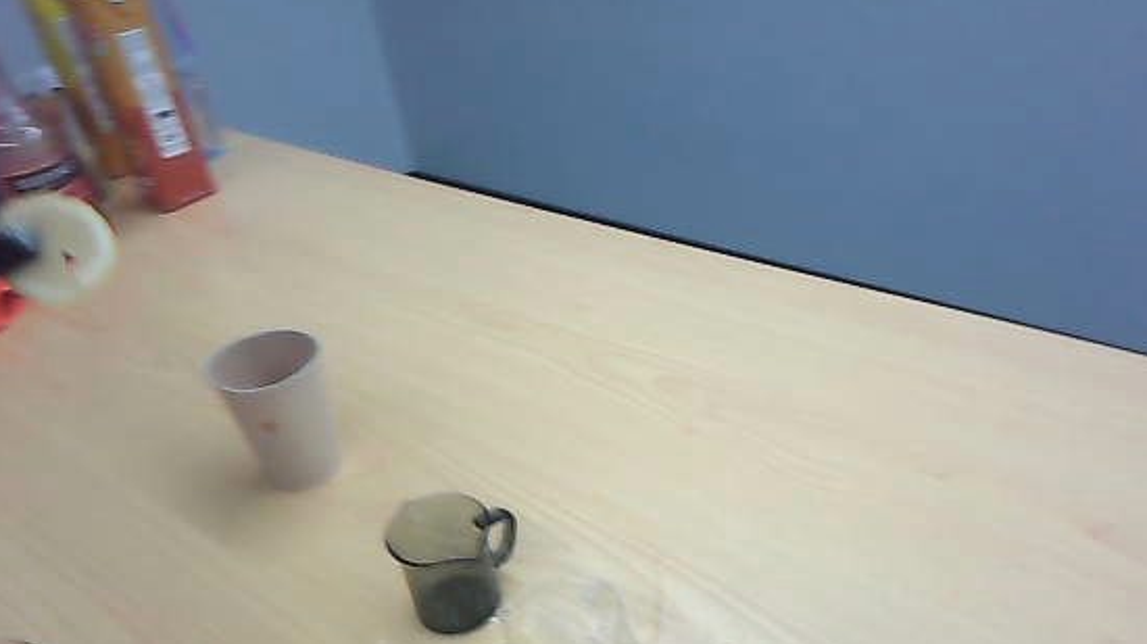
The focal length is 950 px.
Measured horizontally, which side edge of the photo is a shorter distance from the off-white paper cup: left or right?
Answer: left
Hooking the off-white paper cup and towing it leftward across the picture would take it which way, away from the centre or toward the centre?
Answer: away from the centre
